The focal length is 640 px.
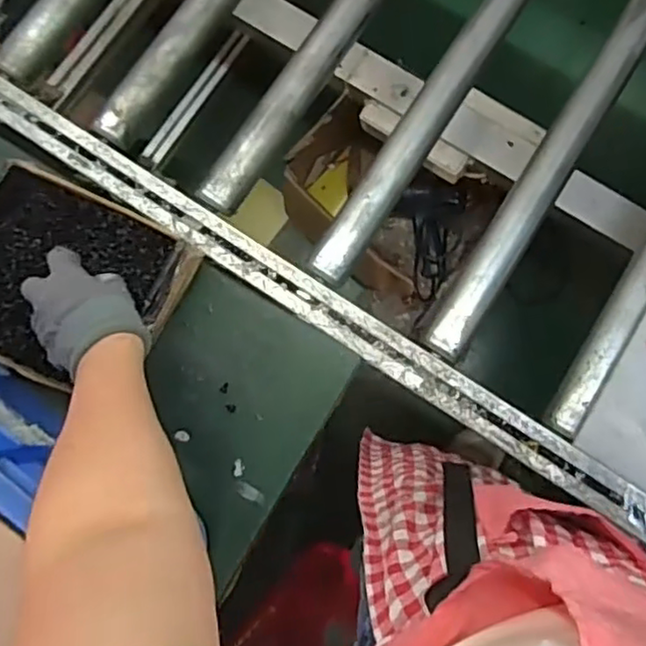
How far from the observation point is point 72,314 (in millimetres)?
566

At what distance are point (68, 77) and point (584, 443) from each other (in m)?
0.927

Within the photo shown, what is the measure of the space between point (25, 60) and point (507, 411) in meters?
0.676

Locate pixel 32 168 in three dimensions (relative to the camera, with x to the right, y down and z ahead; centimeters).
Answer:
(-28.3, -16.0, 67.1)

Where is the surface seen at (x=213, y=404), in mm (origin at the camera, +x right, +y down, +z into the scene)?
(-100, 72, 672)

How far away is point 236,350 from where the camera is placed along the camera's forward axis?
26.56 inches

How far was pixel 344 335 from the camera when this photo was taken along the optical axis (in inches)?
26.27

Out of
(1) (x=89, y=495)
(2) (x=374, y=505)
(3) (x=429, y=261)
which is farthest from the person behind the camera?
(3) (x=429, y=261)

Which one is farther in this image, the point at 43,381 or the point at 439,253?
the point at 439,253

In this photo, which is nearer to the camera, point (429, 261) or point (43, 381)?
point (43, 381)

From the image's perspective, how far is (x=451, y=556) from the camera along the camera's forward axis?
1.568 feet

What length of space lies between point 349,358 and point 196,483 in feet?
0.607

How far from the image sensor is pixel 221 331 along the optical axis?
67.7cm

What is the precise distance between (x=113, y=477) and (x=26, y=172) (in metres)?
0.410

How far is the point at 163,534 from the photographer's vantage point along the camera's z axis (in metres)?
0.352

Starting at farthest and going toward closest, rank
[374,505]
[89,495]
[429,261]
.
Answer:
[429,261]
[374,505]
[89,495]

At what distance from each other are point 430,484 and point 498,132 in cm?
51.6

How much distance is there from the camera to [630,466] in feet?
2.039

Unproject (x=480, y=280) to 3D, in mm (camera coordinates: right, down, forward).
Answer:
(170, -49, 662)

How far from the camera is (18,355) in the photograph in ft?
2.156

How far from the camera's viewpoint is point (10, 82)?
0.768m

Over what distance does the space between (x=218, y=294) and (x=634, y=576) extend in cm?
44.1
